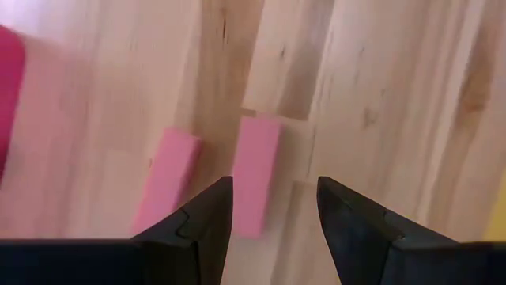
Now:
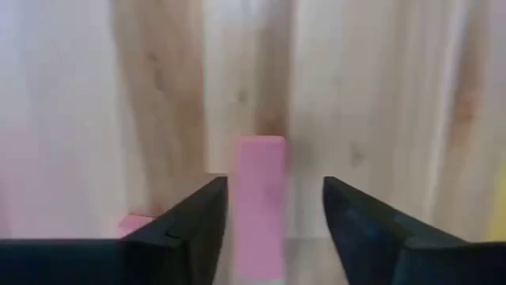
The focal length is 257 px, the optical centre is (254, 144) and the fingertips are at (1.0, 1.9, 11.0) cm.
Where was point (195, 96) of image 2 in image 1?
[247, 46]
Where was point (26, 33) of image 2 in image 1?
out of view
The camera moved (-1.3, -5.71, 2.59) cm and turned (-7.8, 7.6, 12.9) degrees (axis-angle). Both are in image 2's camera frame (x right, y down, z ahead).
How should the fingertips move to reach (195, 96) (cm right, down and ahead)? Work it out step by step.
In image 1: (247, 46)
Lens distortion: small
Corrected for the turn = (247, 46) rotated by (7.8, -7.6, -12.9) degrees = (183, 10)
Parallax in y = 10 - 96 = -86 px
Pixels from centre = 10 - 144 = -134 px
Depth = (focal length * move down - pixels from centre * move ahead) / parallax = (257 * (-5.71) - (-134) * 2.59) / (-86) = (-1467.47 - (-347.06)) / (-86) = -1120.41 / (-86) = 13.0 cm
Right of the camera = (x - centre x) * depth / focal length = (195 - 254) * 13.0 / 257 = -3.0 cm
Down from the camera = (y - centre y) * depth / focal length = (96 - 144) * 13.0 / 257 = -2.4 cm
From the fingertips = (right, down, depth) - fingertips = (-3.0, -2.4, 13.0) - (1.0, 1.9, 11.0) = (-4.0, -4.3, 2.0) cm
Between the fingers? no
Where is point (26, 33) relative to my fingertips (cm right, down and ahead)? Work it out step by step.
In image 1: out of view, so can't triangulate
Estimated depth: about 11.8 cm
Right of the camera: about -10.6 cm
Down from the camera: about -5.2 cm
From the fingertips = (right, down, depth) - fingertips = (-10.6, -5.2, 11.8) - (1.0, 1.9, 11.0) = (-11.6, -7.1, 0.8) cm
Between the fingers? no
